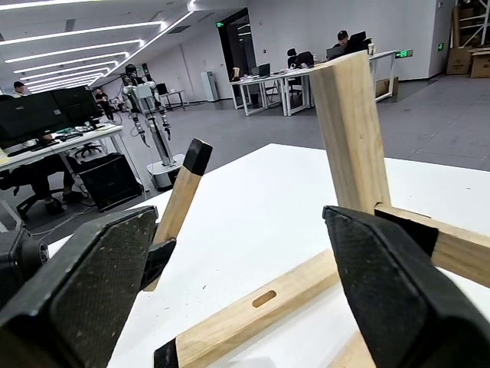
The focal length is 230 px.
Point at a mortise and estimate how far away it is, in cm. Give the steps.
Position in the image: (271, 294)
Opposite edges: (252, 305), (275, 292)
Size in the image = √((275 − 252)² + (305 − 292)²) = 26 px
Actual size ≈ 2.9 cm
Distance from the camera = focal length × actual size ÷ size in the image = 230 × 2.9 ÷ 26 = 25.7 cm
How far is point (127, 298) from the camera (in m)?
0.08
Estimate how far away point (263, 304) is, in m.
0.25
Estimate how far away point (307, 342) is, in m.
0.22
